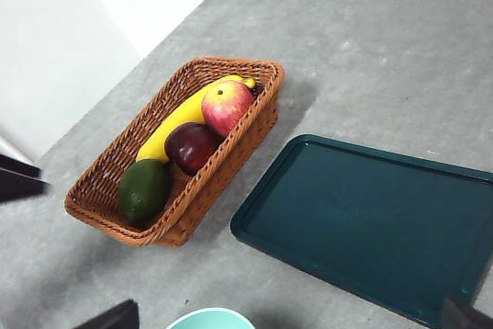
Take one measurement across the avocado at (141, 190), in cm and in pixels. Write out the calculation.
Real span: about 5.8 cm
Opposite edges: (120, 184), (166, 199)
Span in the image = sqrt((166 - 120)^2 + (199 - 184)^2) = 48 px
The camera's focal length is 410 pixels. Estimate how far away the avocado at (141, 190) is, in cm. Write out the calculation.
Depth = focal length * real span / span in the image = 410 * 5.8 / 48 = 49.5 cm
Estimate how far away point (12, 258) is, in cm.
60.3
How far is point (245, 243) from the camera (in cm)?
46.4
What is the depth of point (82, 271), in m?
0.534
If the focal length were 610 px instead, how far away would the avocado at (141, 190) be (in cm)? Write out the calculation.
Depth = focal length * real span / span in the image = 610 * 5.8 / 48 = 73.7 cm
